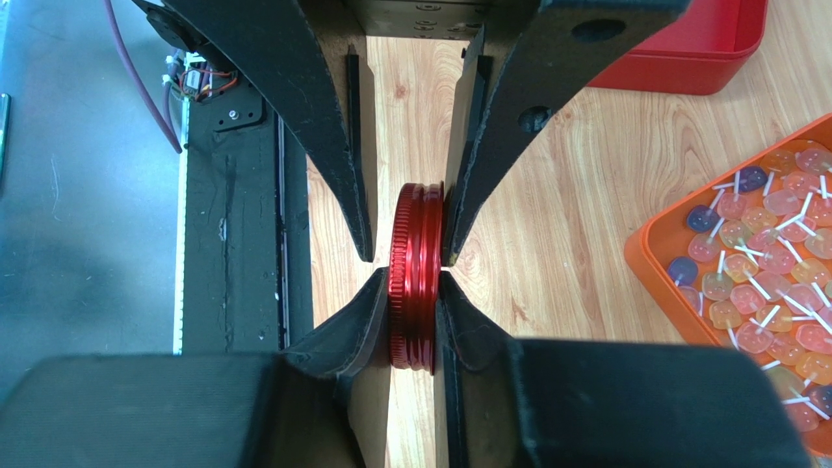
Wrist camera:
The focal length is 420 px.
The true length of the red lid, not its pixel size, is six centimetres.
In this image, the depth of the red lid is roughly thirteen centimetres.
